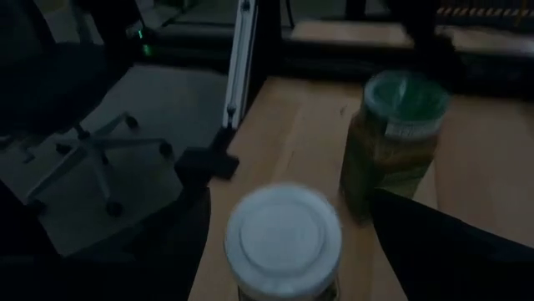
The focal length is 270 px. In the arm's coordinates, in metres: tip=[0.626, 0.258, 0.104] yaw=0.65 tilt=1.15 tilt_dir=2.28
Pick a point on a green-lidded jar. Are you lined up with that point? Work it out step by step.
Green-lidded jar: pixel (392, 137)
Going straight down, the gripper lands at: (296, 198)
Offset right in the image ≈ 0.054 m
Offset up in the image ≈ 0.047 m
Image right, in the arm's axes = (cos(yaw), sin(yaw)) = (cos(0.65), sin(0.65)) = (0.796, 0.605)
Image up, in the arm's axes = (-sin(yaw), cos(yaw)) = (-0.605, 0.796)
Move = offset right × image right + offset up × image up = 0.054 × (0.796, 0.605) + 0.047 × (-0.605, 0.796) = (0.015, 0.070) m
Target = tip + move = (0.626, 0.258) + (0.015, 0.070) = (0.641, 0.328) m
Length of the move = √(0.015² + 0.070²) = 0.072 m
Lined up (within 0.02 m)? 0.072 ≥ 0.02, so no
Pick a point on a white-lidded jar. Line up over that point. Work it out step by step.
White-lidded jar: pixel (284, 241)
Going straight down, the gripper lands at: (296, 198)
Offset right in the image ≈ -0.006 m
Offset up in the image ≈ -0.017 m
Image right, in the arm's axes = (cos(yaw), sin(yaw)) = (cos(0.65), sin(0.65)) = (0.796, 0.605)
Image up, in the arm's axes = (-sin(yaw), cos(yaw)) = (-0.605, 0.796)
Move = offset right × image right + offset up × image up = -0.006 × (0.796, 0.605) + (-0.017) × (-0.605, 0.796) = (0.006, -0.017) m
Target = tip + move = (0.626, 0.258) + (0.006, -0.017) = (0.632, 0.241) m
Length of the move = √(0.006² + (-0.017)²) = 0.018 m
Lined up before the move (within 0.02 m)? 0.018 < 0.02, so yes
